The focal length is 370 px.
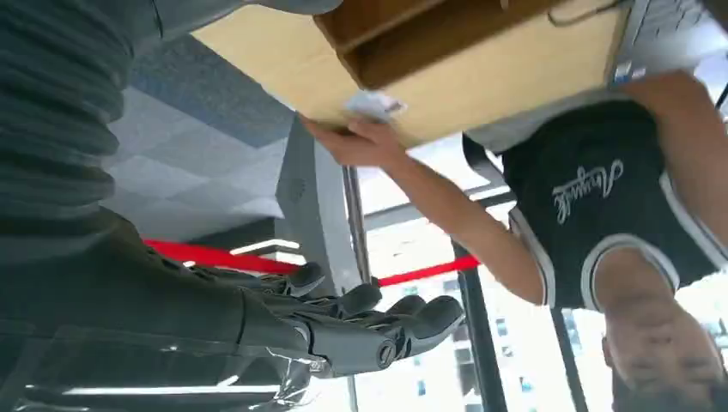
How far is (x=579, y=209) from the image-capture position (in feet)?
2.631

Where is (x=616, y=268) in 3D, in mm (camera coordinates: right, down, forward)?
(505, 120, 737)

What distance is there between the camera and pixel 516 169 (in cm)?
90.9

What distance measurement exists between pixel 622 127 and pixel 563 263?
0.324 metres

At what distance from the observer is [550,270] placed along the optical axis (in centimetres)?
79.5

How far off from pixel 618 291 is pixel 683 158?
29.0 cm

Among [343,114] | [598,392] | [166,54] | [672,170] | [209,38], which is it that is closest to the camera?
[209,38]

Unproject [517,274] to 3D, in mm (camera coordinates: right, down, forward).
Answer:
(326, 141, 793)

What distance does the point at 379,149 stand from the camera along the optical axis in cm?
58.0

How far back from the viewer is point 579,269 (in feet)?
2.538

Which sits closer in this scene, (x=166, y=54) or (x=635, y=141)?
(x=635, y=141)

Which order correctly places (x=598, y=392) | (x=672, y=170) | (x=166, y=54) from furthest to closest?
(x=598, y=392), (x=166, y=54), (x=672, y=170)

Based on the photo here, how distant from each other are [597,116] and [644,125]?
0.301 ft

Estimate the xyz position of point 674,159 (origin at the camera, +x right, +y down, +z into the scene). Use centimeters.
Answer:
(61.8, -9.9, 73.3)

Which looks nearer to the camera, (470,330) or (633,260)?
(633,260)

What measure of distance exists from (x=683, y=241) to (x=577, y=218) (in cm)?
19.3

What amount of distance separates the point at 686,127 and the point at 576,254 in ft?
1.030

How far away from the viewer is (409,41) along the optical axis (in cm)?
23.2

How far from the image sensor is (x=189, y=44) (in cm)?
133.2

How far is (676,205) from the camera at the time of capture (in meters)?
0.743

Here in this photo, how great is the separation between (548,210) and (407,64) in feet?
2.353

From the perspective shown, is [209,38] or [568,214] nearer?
[209,38]

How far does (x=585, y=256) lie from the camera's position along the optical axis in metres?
0.774
